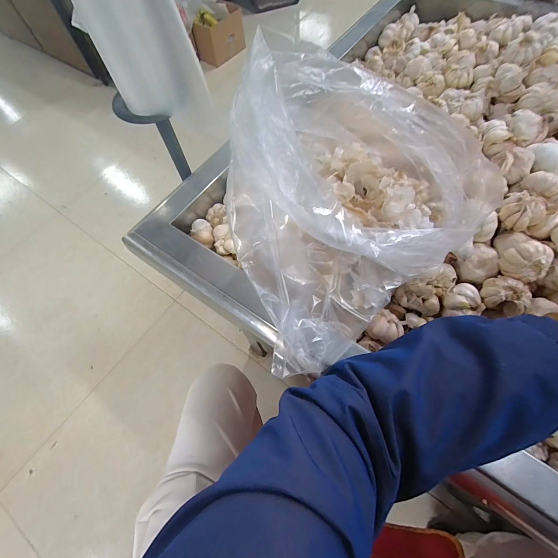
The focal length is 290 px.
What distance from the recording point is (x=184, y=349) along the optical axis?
106.8 centimetres

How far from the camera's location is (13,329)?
1.145 metres

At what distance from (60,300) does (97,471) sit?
2.166 feet

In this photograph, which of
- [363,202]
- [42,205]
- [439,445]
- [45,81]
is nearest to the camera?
[439,445]

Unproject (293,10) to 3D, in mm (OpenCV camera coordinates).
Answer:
(88, -1684, 1822)

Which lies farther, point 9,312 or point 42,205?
point 42,205

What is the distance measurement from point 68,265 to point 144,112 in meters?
1.172

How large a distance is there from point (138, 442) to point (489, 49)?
4.254ft

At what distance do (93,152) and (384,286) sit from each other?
6.939 feet

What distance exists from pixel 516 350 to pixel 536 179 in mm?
217

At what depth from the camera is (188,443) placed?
1.688 feet

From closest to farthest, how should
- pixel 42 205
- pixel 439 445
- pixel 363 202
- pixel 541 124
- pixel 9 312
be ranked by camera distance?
1. pixel 439 445
2. pixel 363 202
3. pixel 541 124
4. pixel 9 312
5. pixel 42 205

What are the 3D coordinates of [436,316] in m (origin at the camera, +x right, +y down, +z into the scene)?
(0.181, 0.043, 0.335)

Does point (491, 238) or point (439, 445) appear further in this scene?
point (491, 238)

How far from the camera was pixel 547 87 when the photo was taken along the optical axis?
427 millimetres

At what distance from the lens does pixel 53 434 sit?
956 millimetres

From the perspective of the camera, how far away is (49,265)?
4.096 feet

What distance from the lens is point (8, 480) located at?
2.931ft

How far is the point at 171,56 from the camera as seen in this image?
0.938ft

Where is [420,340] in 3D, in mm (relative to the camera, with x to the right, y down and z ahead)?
(121, 53, 249)

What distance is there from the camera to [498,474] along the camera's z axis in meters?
0.253

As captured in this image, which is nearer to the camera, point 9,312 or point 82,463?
point 82,463

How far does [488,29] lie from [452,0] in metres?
0.147
